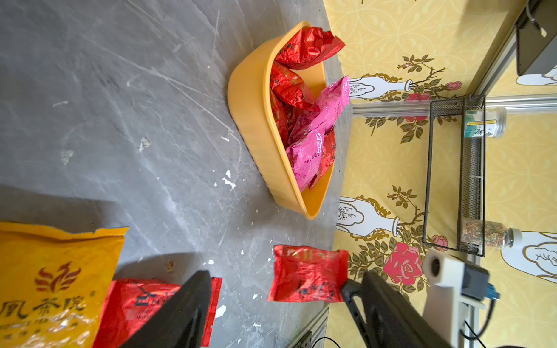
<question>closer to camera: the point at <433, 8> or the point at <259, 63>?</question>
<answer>the point at <259, 63></answer>
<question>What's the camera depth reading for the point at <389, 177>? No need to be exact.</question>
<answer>76 centimetres</answer>
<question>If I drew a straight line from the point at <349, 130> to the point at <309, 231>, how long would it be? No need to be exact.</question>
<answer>45 centimetres</answer>
